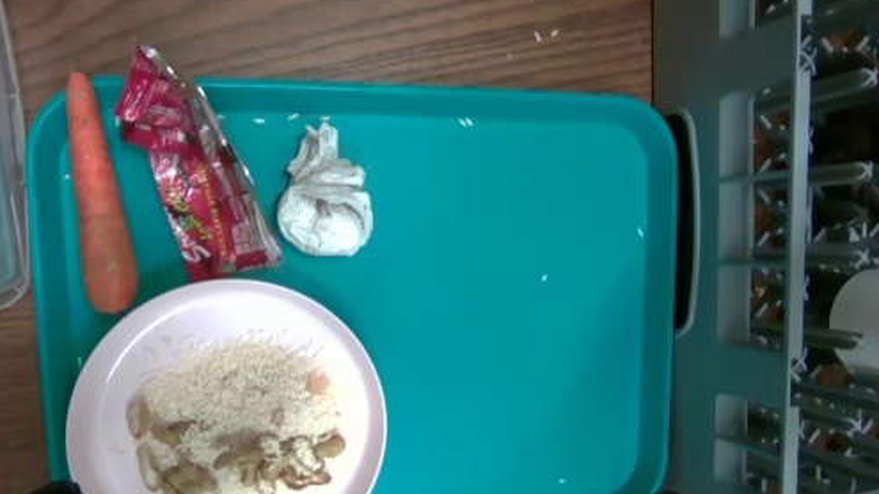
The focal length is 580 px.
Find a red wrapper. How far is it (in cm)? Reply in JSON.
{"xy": [169, 121], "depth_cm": 29.8}
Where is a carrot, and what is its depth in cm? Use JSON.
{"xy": [105, 237], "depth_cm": 30.9}
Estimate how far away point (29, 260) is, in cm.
32.1
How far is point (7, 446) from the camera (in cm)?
33.7
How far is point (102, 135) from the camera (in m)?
0.309
